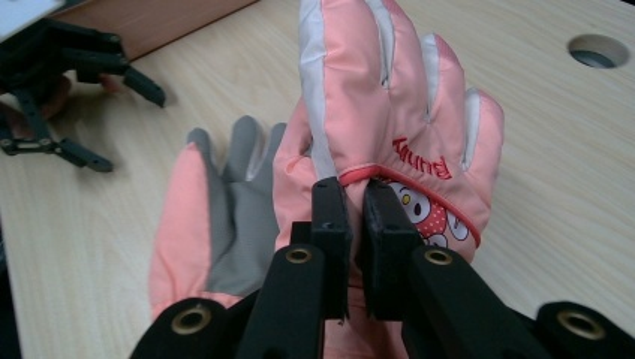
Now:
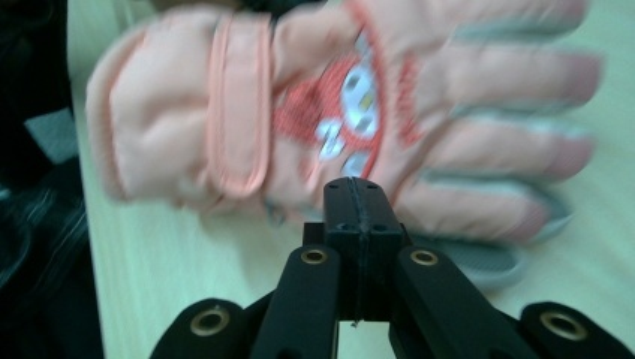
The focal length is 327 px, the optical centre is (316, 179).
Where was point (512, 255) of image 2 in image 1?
hidden
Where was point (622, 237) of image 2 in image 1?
hidden
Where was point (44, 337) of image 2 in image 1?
out of view
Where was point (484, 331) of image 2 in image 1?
on the gripper
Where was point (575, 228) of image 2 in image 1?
hidden
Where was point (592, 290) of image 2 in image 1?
hidden
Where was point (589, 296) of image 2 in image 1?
hidden
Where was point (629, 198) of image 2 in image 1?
hidden
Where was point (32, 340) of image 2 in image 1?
out of view
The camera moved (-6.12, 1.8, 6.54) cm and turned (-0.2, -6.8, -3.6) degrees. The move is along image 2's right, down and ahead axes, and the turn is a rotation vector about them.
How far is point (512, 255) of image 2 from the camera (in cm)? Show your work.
Same point in image 1: hidden, so can't triangulate
Depth by eye: about 15.1 cm
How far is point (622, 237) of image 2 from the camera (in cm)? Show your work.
Same point in image 1: hidden, so can't triangulate
Depth by eye: about 15.4 cm
